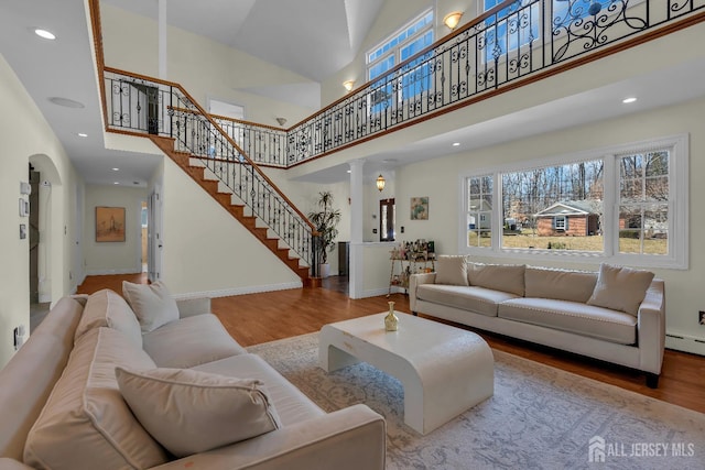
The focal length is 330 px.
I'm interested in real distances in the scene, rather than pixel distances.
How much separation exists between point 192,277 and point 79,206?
390 cm

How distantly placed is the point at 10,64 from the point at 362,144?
13.4 ft

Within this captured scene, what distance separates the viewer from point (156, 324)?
8.45ft

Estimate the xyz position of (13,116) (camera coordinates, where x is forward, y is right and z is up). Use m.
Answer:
(2.69, -2.79, 0.98)

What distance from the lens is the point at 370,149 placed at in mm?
5316

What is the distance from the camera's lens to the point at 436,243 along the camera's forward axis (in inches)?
230

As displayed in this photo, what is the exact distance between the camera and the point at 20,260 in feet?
10.1

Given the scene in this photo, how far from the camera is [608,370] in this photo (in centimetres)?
291

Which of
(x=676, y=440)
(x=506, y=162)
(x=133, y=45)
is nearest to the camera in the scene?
(x=676, y=440)

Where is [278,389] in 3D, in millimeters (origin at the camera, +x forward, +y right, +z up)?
(1662, -378, -784)

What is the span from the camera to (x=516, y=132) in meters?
4.25

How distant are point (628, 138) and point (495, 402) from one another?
3374 mm

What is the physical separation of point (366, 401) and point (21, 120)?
3781 millimetres

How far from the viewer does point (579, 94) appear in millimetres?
3020

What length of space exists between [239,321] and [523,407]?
11.3 feet

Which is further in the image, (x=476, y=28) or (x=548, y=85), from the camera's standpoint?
(x=476, y=28)

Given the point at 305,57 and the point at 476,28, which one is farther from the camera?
the point at 305,57

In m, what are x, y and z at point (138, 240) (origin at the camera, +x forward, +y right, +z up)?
(9.23, -6.05, -0.16)

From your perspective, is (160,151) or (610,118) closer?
(610,118)

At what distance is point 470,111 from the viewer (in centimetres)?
387

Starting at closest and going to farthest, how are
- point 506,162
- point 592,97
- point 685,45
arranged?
point 685,45, point 592,97, point 506,162

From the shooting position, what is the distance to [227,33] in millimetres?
7945

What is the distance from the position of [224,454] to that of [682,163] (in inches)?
183
